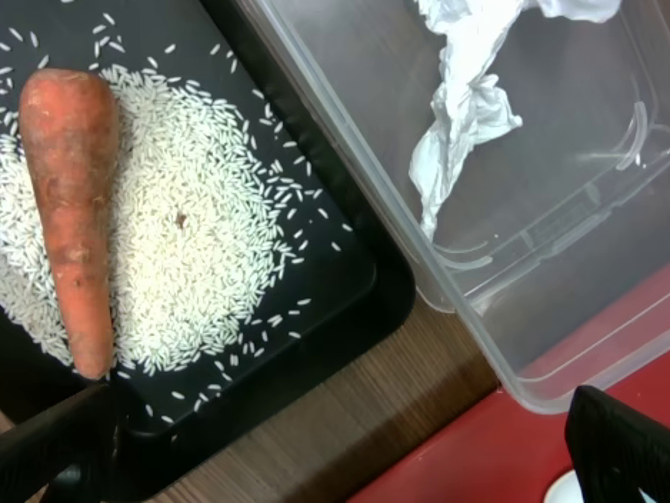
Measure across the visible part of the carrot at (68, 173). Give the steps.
Physical span ≈ 12.4 cm
Edge pixels: (68, 70), (68, 342)
Span in pixels = 342 - 70 = 272 px
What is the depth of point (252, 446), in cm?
27.0
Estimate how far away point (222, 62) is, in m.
0.224
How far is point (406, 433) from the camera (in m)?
0.284
